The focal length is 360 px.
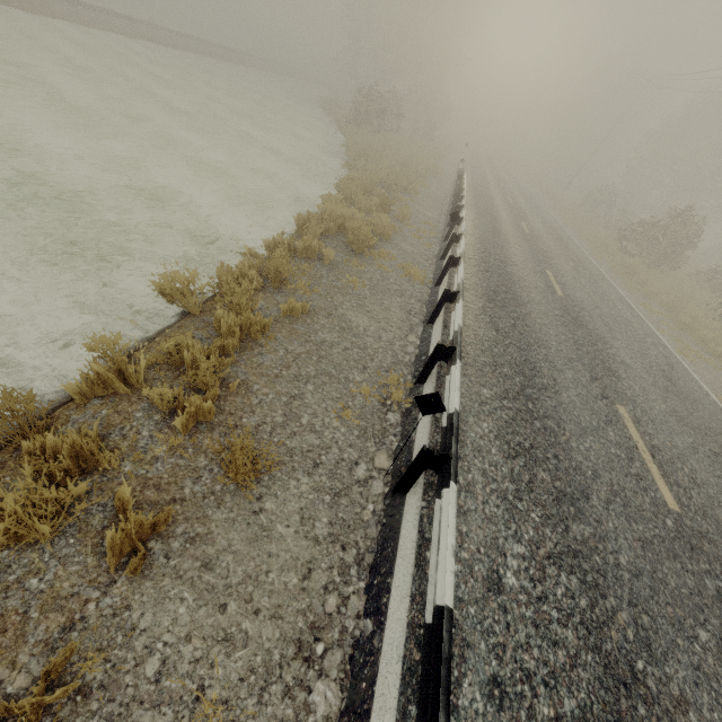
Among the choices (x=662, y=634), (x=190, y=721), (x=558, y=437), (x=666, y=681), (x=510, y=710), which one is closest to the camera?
(x=190, y=721)

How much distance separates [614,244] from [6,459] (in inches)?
1058

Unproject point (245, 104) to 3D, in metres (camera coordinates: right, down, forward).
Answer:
(-7.52, -16.70, 23.48)

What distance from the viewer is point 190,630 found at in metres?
2.61

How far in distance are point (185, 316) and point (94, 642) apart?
4.11m

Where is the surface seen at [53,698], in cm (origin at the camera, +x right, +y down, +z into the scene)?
(-179, 197, 210)

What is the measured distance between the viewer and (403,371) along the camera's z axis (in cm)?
581

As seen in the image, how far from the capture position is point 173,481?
337cm

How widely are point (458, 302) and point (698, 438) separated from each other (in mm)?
5260

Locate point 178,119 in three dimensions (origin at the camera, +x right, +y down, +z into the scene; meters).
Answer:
(-7.90, -10.49, 15.66)

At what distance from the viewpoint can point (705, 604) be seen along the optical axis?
12.8 ft

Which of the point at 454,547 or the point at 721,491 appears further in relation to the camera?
the point at 721,491

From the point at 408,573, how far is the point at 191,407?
2.64 meters

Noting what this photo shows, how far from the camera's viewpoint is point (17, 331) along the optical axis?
471 cm

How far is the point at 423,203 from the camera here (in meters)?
15.8

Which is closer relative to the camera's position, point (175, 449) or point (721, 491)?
point (175, 449)

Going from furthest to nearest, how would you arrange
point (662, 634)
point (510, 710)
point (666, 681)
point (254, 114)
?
1. point (254, 114)
2. point (662, 634)
3. point (666, 681)
4. point (510, 710)

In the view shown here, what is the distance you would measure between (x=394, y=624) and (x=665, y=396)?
26.3 feet

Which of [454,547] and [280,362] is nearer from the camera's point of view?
[454,547]

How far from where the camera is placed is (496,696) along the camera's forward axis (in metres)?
2.71

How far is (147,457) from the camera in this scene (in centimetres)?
347

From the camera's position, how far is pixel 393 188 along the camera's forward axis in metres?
15.3
